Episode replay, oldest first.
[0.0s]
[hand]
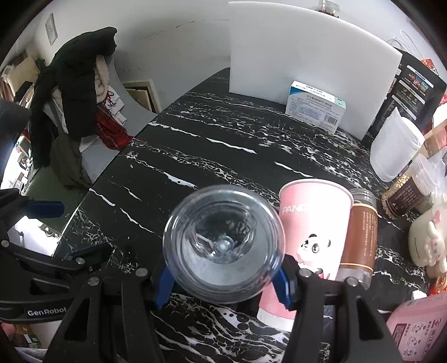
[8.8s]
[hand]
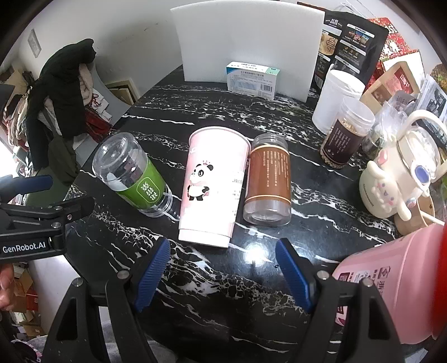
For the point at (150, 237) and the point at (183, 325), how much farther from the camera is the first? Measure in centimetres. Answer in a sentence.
The point at (150, 237) sits 6.0 centimeters further back.
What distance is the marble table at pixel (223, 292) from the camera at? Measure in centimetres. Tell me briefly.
Close to 19.7 centimeters.
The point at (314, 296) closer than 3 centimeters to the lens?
no
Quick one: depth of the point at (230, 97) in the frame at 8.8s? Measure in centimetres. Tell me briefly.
Depth: 37.3 centimeters.
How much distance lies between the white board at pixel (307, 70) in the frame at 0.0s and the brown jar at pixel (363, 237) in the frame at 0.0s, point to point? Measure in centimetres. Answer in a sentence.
The distance is about 32.6 centimeters.
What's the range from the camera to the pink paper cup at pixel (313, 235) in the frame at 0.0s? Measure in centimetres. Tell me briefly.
Roughly 12.7 centimeters.
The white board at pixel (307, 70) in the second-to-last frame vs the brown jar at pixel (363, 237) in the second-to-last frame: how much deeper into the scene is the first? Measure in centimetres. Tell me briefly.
12.0 centimeters behind.
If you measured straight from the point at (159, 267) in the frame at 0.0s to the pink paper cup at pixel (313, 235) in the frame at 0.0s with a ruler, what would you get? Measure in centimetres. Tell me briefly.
11.8 centimeters or so.
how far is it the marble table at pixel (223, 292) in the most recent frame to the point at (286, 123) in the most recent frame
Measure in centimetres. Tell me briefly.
About 32.7 centimeters.
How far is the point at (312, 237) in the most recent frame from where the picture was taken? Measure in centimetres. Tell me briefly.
Maybe 21.9 centimeters.
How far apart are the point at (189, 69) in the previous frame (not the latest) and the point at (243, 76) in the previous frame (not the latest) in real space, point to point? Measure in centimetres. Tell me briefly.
About 40.3 centimeters.
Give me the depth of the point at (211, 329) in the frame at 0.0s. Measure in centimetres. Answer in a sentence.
The depth is 14.8 centimeters.
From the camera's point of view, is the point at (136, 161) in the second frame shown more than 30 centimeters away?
no
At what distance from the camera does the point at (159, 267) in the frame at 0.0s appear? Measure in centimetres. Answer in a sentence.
It's roughly 8.3 centimeters from the lens.
